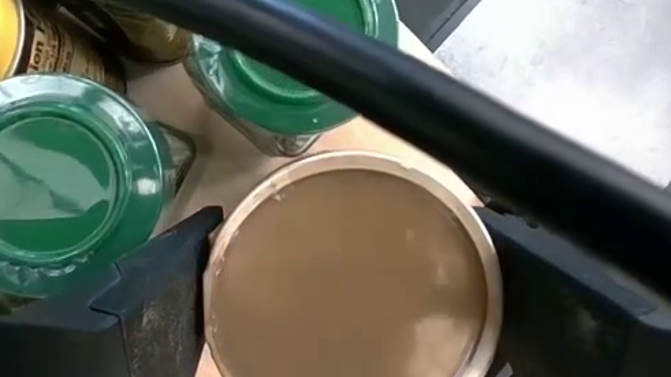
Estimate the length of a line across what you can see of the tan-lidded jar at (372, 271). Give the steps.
Actual size: about 5.8 cm
Opposite edges: (205, 271), (499, 271)
Size in the image = 499 - 205 = 294 px
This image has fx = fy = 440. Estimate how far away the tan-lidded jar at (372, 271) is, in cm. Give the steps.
Distance from the camera = focal length * actual size / size in the image = 440 * 5.8 / 294 = 8.7 cm
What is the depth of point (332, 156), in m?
0.088
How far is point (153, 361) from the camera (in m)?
0.069
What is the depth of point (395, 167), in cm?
8.7
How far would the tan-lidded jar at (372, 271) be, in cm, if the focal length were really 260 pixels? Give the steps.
Distance from the camera = focal length * actual size / size in the image = 260 * 5.8 / 294 = 5.1 cm
